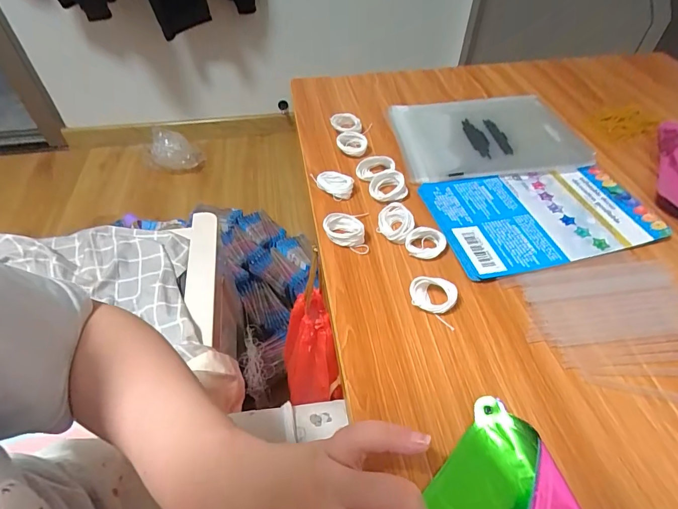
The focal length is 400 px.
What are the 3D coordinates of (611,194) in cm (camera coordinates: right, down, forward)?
(25.9, -5.7, 37.7)

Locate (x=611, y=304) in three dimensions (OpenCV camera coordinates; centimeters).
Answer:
(20.0, 3.6, 29.2)

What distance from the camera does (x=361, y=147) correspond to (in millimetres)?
422

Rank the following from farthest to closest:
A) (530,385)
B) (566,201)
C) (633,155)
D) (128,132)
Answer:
(128,132)
(633,155)
(566,201)
(530,385)

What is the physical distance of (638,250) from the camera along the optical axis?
330 millimetres

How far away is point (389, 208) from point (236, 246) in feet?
3.046

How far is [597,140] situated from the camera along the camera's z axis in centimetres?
46.2

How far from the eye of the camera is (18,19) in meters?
1.352

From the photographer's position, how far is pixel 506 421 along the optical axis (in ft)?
0.760

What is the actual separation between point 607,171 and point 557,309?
0.192 metres

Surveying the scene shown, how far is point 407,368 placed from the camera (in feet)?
0.861

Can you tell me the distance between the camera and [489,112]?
474mm

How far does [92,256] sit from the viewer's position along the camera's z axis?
30.30 inches

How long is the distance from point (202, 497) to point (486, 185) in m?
0.339

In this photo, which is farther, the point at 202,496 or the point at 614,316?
the point at 614,316

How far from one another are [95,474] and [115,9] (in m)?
1.354

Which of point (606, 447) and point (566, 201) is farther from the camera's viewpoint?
point (566, 201)

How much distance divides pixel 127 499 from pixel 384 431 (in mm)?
312

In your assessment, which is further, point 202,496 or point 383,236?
point 383,236

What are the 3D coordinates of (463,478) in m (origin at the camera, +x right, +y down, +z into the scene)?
(0.069, 0.123, 0.219)

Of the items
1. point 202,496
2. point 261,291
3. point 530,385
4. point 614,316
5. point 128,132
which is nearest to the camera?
point 202,496

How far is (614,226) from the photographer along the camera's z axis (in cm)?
34.7
